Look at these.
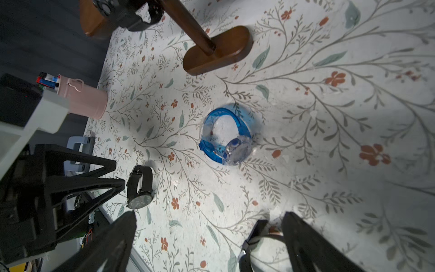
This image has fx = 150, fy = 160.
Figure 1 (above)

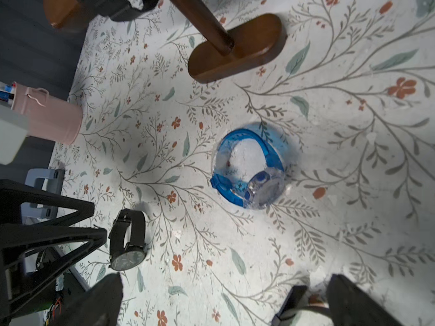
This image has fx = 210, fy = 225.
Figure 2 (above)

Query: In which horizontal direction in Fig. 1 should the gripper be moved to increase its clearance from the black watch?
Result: Right
